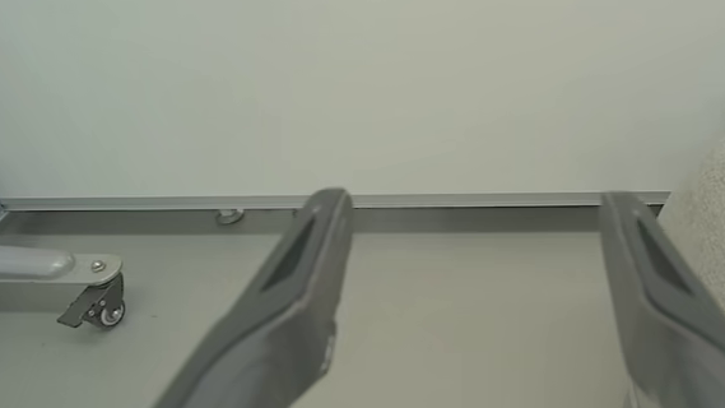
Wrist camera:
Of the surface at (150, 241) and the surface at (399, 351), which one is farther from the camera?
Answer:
surface at (150, 241)
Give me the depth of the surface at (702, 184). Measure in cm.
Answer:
37.4
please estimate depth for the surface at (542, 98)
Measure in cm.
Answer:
66.4
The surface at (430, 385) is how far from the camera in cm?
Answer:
65.1
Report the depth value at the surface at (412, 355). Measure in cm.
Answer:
68.3
